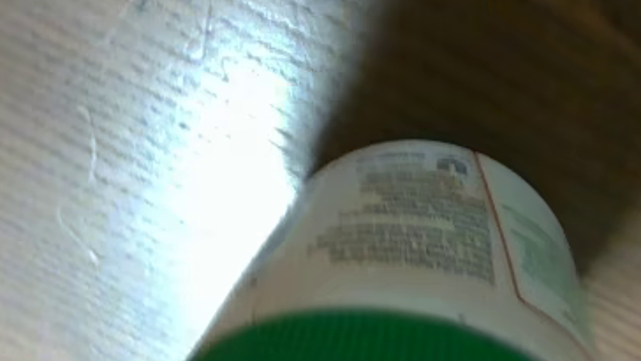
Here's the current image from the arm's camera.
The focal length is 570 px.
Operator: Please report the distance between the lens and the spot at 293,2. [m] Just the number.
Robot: 0.117
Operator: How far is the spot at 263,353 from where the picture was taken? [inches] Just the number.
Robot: 2.7
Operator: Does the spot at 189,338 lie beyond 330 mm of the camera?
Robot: no
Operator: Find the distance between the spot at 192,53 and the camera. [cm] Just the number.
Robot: 12.7
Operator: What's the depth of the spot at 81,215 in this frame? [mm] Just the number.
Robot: 153
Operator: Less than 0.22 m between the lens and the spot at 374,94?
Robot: yes
